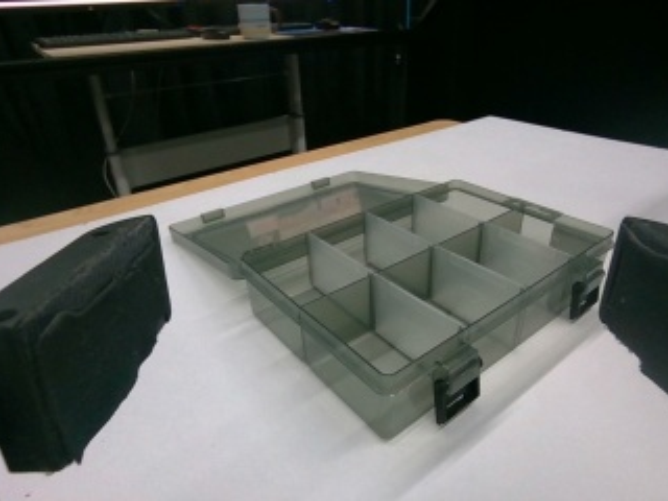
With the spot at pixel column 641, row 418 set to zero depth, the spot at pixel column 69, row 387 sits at -5 in.
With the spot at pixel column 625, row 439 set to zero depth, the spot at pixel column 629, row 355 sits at 2 in.
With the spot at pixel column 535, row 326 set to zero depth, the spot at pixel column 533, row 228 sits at 3 in.
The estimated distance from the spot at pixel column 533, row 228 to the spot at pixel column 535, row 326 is 4 in.
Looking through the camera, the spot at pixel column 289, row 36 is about 50 in away.
